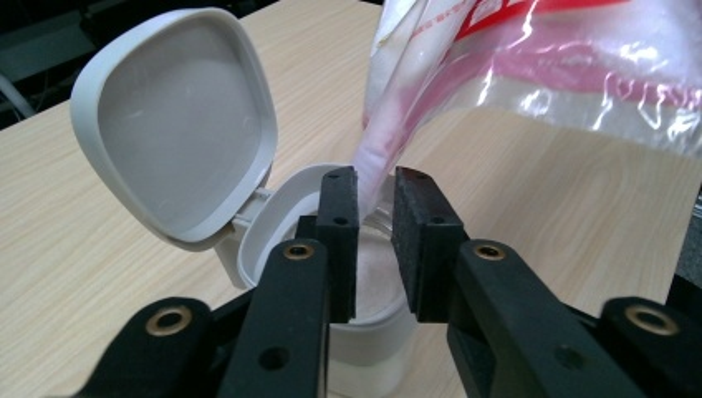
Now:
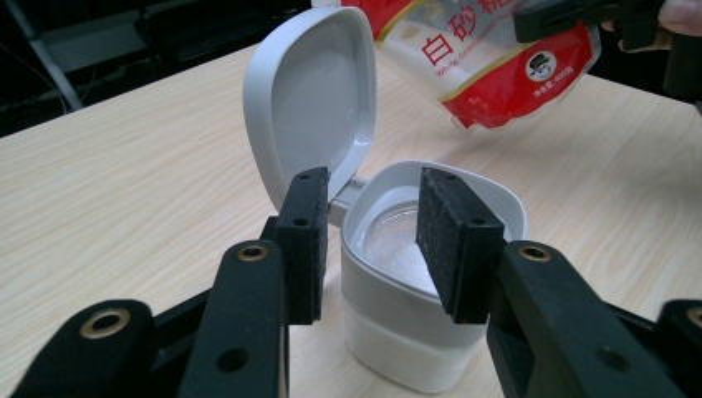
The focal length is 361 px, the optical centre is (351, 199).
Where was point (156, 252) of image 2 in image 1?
[90, 277]
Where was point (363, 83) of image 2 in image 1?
[255, 88]
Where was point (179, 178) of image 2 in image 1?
hidden
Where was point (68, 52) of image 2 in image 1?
[14, 60]
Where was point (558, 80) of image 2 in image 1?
moved
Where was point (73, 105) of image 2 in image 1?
[27, 116]
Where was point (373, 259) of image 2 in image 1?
hidden
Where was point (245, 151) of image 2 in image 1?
hidden
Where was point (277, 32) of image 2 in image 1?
[107, 51]
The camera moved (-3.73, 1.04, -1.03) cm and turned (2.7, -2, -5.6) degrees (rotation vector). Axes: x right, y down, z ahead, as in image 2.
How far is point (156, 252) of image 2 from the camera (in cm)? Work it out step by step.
Same point in image 1: (90, 277)
Lens distortion: small
Corrected for the turn = (90, 277) rotated by (-2.7, 2, 5.6) degrees = (99, 268)
Shift in x = 99 − 156 = -57 px
Pixels from centre = 99 − 351 = -252 px
Depth = (focal length × move right − pixels from centre × move ahead) / shift = (361 × (-3.73) − (-252) × (-1.03)) / (-57) = (-1346.53 − 259.56) / (-57) = -1606.09 / (-57) = 28.2 cm
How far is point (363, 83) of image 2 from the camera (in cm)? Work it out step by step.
Same point in image 1: (255, 88)
Lens distortion: small
Corrected for the turn = (255, 88) rotated by (-2.7, 2, 5.6) degrees = (280, 99)
Shift in x = 280 − 363 = -83 px
Pixels from centre = 280 − 351 = -71 px
Depth = (focal length × move right − pixels from centre × move ahead) / shift = (361 × (-3.73) − (-71) × (-1.03)) / (-83) = (-1346.53 − 73.13) / (-83) = -1419.66 / (-83) = 17.1 cm
